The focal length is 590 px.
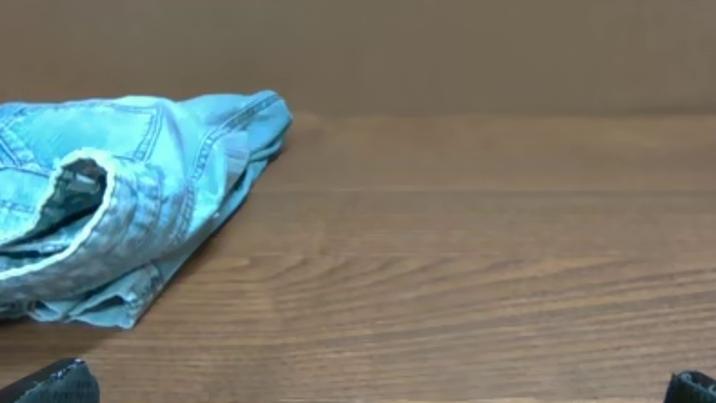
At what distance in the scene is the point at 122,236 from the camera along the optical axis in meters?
0.309

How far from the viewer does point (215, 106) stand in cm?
48.8

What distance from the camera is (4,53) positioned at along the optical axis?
1.930ft

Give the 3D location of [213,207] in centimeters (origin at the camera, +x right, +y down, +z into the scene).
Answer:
(-9.1, 0.4, 37.9)

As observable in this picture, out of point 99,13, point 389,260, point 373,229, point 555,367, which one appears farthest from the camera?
point 99,13

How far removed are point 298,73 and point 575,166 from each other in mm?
281

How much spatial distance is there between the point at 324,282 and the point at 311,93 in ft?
0.913

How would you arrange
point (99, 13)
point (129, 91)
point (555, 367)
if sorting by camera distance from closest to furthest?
point (555, 367) < point (99, 13) < point (129, 91)

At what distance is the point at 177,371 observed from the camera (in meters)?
0.321

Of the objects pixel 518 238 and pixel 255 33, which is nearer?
pixel 518 238

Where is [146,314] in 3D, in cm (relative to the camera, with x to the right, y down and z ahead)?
(-12.6, 6.7, 35.9)

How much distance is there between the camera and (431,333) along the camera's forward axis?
1.119 feet

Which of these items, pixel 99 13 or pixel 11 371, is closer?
pixel 11 371

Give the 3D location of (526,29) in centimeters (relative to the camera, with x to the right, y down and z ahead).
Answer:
(16.4, -16.7, 56.3)

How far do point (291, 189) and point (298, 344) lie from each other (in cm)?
17.2

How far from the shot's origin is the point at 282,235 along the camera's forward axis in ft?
1.403

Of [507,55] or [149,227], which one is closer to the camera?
[149,227]

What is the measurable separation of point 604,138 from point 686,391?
515mm

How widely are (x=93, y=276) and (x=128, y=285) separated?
26 millimetres

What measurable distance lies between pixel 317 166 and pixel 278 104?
63 mm

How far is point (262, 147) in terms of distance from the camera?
50.3 centimetres

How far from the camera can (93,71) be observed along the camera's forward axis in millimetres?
597

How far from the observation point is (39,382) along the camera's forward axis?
0.277 feet
